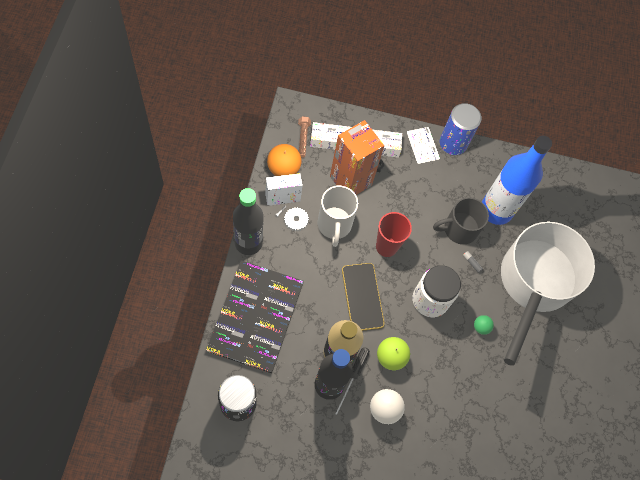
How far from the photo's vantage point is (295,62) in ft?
8.798

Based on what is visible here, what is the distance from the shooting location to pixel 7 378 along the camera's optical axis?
1539 millimetres

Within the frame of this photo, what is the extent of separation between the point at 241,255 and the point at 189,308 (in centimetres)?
75.5

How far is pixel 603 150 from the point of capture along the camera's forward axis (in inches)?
104.16

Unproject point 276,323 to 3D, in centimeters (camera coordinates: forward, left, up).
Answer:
(155.8, 8.8, -16.9)

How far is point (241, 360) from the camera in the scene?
4.999 feet

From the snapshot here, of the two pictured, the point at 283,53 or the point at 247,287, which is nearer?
the point at 247,287

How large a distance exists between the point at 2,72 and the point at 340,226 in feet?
5.167

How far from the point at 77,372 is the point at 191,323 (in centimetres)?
39.3

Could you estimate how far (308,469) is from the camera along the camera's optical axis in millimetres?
1470

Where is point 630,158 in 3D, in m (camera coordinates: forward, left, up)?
(2.642, -1.068, 0.280)

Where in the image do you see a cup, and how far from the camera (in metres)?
[393,231], 1.632 metres

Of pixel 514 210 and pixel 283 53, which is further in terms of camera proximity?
pixel 283 53

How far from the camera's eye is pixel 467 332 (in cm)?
159.8

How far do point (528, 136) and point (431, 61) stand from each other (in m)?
0.433

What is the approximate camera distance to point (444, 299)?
1.500 metres

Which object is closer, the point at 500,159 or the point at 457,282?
the point at 457,282

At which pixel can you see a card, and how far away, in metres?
(423,145), 1.756 metres

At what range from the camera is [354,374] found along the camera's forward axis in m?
1.527
